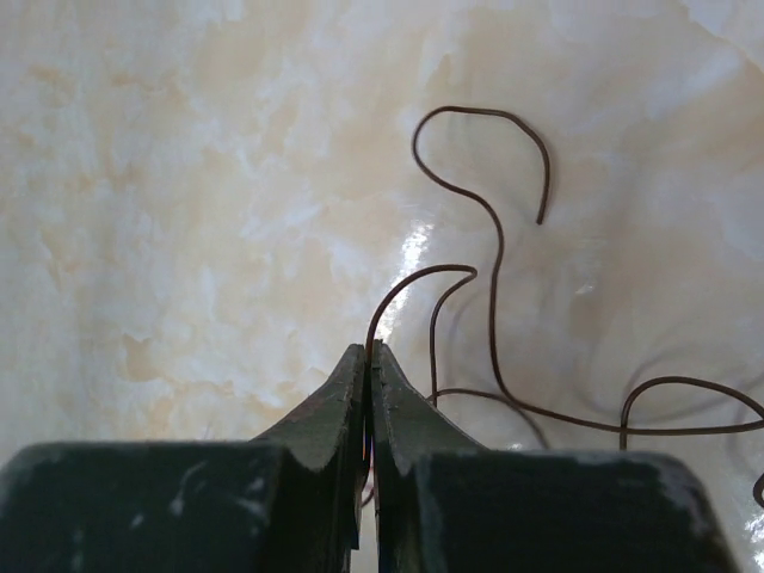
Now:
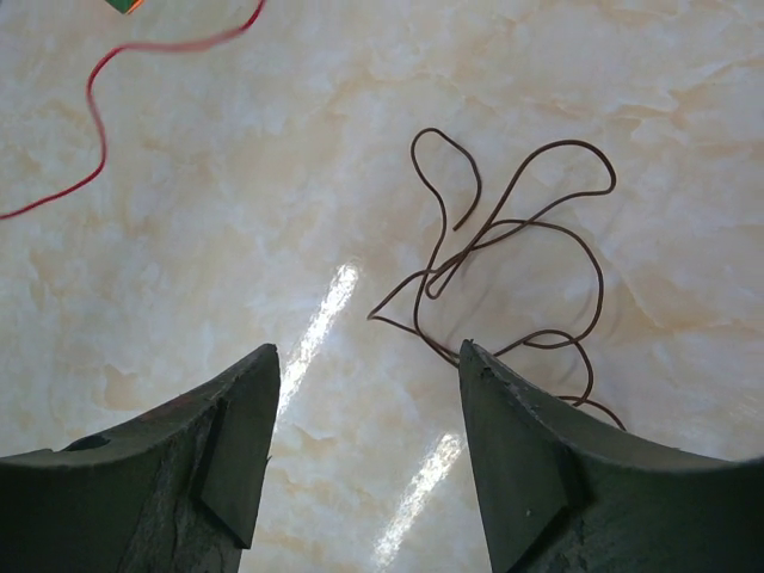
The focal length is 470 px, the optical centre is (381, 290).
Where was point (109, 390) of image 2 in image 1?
[130, 362]
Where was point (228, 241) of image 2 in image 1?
[210, 165]
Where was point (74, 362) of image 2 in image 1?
[96, 337]
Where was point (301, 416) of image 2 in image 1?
[319, 356]
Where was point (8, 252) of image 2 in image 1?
[25, 237]
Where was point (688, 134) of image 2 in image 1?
out of view
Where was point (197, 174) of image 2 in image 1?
[167, 98]
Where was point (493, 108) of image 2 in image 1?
out of view
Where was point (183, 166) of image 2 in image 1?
[152, 93]
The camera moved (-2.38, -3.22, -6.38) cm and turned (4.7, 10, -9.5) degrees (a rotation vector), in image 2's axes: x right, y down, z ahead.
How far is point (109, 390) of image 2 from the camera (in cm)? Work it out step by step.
Match in image 1: (130, 362)
Lens distortion: small
Corrected for the turn = (130, 362) rotated by (-4.7, -10, 9.5) degrees = (-5, 357)
Disparity in x = -5 - 109 = -114 px
Pixels from centre = -5 - 381 = -386 px
Depth = (focal length * move right - pixels from centre * move ahead) / disparity = (470 * (-2.38) - (-386) * (-6.38)) / (-114) = (-1118.6 - 2462.68) / (-114) = -3581.28 / (-114) = 31.4 cm
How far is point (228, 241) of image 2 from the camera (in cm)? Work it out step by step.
Match in image 1: (210, 165)
Lens distortion: small
Corrected for the turn = (210, 165) rotated by (-4.7, -10, 9.5) degrees = (137, 162)
Disparity in x = 137 - 228 = -91 px
Pixels from centre = 137 - 381 = -244 px
Depth = (focal length * move right - pixels from centre * move ahead) / disparity = (470 * (-2.38) - (-244) * (-6.38)) / (-91) = (-1118.6 - 1556.72) / (-91) = -2675.32 / (-91) = 29.4 cm
